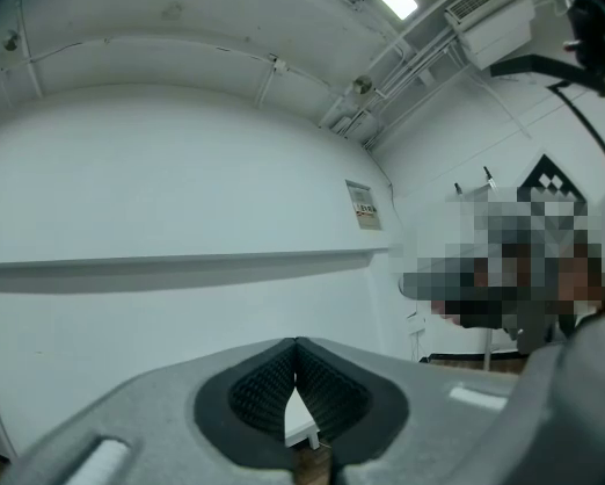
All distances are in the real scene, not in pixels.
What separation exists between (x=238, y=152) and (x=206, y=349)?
1278 mm

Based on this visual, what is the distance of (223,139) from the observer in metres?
1.108

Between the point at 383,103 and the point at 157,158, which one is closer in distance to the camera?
the point at 157,158

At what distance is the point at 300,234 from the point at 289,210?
0.187 metres

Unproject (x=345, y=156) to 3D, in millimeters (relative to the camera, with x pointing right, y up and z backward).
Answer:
(508, 1013, -1933)

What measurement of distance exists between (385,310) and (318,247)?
1.010 metres

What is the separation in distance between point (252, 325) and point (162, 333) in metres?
0.503

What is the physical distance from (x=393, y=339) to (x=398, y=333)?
0.091m

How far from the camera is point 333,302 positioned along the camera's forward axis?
1325mm

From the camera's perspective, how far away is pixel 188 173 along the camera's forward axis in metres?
0.895

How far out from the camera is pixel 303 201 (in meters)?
1.292

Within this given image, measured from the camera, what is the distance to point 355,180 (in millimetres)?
1829

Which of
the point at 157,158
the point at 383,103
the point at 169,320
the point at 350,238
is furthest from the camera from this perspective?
the point at 383,103

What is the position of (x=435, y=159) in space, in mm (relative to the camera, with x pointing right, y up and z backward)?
(1586, 1019, -1743)

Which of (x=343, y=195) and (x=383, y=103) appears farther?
(x=383, y=103)

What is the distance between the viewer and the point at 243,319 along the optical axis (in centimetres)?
94.1

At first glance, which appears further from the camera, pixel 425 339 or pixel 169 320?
pixel 425 339

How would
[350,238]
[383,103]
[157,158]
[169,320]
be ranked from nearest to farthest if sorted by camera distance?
[169,320] < [157,158] < [350,238] < [383,103]

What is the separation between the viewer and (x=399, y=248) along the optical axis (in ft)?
6.227

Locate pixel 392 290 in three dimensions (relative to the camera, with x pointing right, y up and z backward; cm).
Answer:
(93.3, -48.6, -166.1)

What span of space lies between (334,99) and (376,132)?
2.868 ft

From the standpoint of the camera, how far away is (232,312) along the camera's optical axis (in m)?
0.922

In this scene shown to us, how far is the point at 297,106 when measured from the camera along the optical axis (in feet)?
5.435
